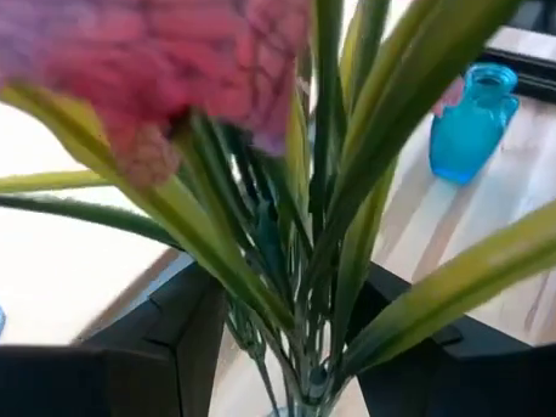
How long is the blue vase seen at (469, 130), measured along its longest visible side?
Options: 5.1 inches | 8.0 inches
5.1 inches
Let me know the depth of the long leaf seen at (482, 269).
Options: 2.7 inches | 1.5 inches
2.7 inches
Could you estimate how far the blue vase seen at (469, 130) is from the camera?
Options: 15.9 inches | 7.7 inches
15.9 inches
